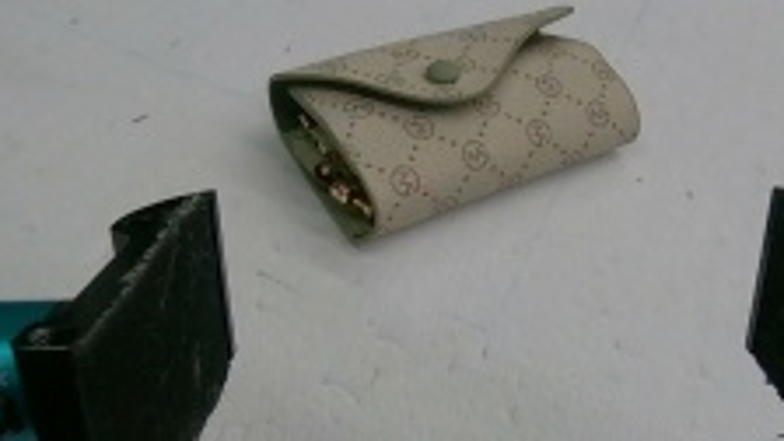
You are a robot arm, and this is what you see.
Tell me how long the beige patterned key pouch is, end to end.
Approximately 4.2 inches.
